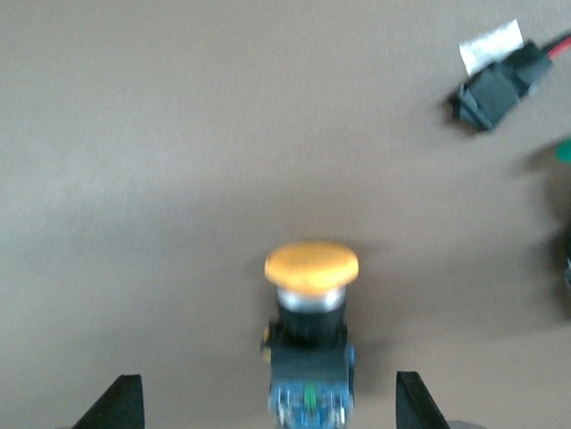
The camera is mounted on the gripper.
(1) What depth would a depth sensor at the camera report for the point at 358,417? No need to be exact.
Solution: 21 cm.
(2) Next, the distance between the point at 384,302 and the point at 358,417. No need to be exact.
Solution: 6 cm.
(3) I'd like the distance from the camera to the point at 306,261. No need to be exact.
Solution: 18 cm.
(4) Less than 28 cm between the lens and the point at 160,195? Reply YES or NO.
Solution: YES.
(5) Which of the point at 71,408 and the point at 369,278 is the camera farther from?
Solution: The point at 71,408.
